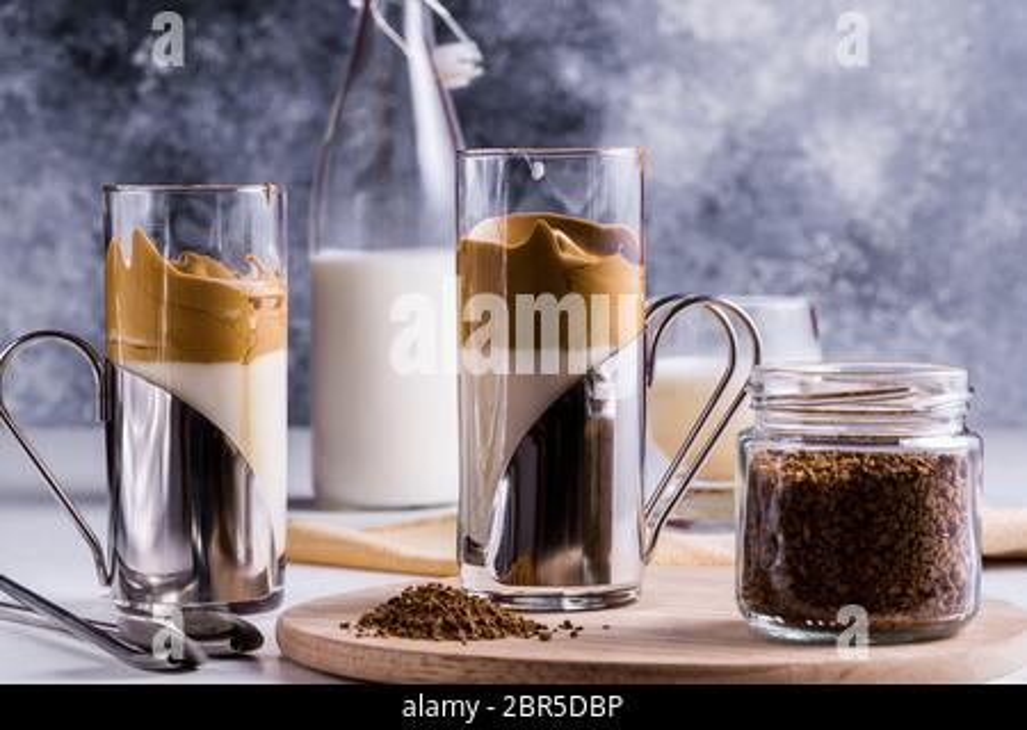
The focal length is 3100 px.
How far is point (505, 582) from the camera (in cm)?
95.5
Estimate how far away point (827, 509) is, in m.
0.892
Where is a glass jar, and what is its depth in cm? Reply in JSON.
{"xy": [859, 503], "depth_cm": 89.0}
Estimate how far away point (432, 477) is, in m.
1.237
